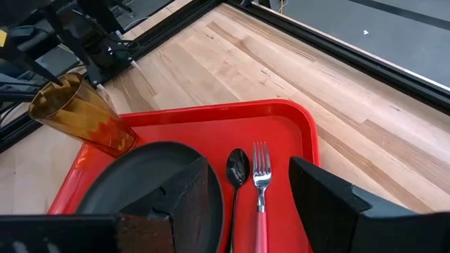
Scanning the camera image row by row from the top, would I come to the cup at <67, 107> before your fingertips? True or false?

true

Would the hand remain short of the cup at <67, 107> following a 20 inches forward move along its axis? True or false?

false

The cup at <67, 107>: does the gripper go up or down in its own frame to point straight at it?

down

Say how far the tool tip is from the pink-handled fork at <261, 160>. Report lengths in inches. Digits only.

10.0

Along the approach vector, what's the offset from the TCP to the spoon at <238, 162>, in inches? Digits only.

8.4

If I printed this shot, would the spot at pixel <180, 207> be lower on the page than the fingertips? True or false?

true

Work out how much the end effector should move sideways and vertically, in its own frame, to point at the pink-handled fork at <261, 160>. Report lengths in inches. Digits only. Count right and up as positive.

1.6, -4.7

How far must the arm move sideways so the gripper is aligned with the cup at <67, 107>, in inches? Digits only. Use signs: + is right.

-9.5

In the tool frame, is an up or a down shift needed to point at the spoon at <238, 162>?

down

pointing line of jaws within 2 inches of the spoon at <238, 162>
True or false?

false

